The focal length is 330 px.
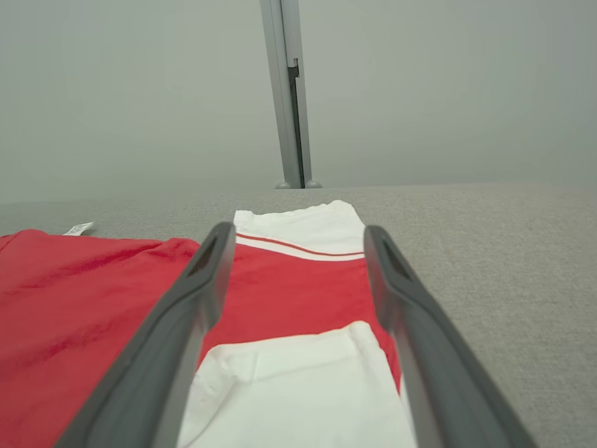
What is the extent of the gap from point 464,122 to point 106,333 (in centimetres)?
65.8

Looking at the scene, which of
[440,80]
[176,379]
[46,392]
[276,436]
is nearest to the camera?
[176,379]

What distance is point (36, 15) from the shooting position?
0.621 metres

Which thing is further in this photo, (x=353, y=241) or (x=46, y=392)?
(x=353, y=241)

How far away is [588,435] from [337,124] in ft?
1.947

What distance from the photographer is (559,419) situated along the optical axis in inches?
6.57

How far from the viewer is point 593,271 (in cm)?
25.3

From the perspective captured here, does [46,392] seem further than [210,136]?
No

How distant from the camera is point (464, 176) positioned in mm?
676

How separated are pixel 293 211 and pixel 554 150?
58.1 centimetres

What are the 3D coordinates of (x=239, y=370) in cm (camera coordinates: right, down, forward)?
(-3.6, 8.7, 19.6)

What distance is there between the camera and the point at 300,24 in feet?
1.877

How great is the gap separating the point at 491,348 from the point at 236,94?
0.616 meters

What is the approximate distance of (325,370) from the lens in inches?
7.64

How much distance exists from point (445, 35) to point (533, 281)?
18.97 inches

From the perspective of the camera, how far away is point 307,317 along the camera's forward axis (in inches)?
9.06

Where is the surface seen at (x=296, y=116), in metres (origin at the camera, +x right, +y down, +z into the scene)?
(-0.005, -0.227, 0.674)

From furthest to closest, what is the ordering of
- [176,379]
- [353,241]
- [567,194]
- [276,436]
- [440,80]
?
1. [440,80]
2. [567,194]
3. [353,241]
4. [276,436]
5. [176,379]

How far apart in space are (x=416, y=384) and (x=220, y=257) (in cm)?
5.7

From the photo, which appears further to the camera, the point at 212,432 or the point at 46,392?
the point at 46,392

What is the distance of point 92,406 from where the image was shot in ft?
0.181

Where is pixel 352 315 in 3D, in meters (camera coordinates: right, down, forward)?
(0.037, 0.063, 0.224)

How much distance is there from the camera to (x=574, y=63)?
0.536 meters
